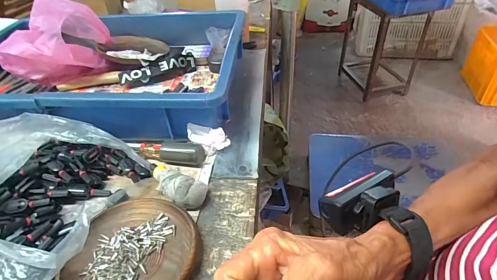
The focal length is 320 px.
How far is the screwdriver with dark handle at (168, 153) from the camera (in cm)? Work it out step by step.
Opposite edges: (139, 149), (205, 156)
Real size ≈ 7.8 cm
Size in the image = sqrt((205 - 139)^2 + (156 - 149)^2) = 66 px
Depth = focal length * real size / size in the image = 320 * 7.8 / 66 = 37.8 cm
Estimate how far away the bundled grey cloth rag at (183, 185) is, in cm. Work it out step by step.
Opposite edges: (153, 172), (205, 198)
Real size ≈ 6.2 cm
Size in the image = sqrt((205 - 153)^2 + (198 - 172)^2) = 58 px
Depth = focal length * real size / size in the image = 320 * 6.2 / 58 = 34.2 cm
